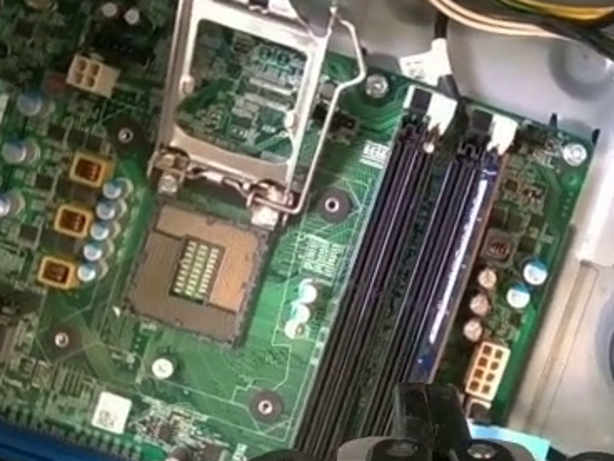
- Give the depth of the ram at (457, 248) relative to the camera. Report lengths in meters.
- The camera is 0.209 meters from the ram at (457, 248).
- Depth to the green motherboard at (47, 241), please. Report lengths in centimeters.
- Roughly 23.7 centimeters from the viewpoint.
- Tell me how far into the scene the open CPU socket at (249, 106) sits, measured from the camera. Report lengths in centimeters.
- 22.9 centimeters, roughly.
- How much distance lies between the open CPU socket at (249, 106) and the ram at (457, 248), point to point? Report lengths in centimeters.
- Around 8.5 centimeters.
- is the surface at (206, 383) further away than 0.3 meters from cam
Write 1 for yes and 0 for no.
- 0
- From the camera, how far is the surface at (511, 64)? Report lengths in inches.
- Its depth is about 9.0 inches.
